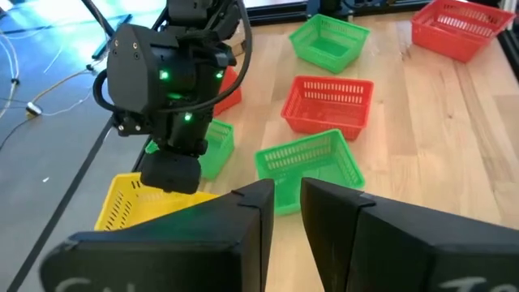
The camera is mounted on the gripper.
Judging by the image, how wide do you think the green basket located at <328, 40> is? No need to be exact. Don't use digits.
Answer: Sixteen centimetres
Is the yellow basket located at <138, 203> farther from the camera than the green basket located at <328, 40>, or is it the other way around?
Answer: The green basket
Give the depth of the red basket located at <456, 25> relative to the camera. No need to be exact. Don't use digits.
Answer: Sixty-two centimetres
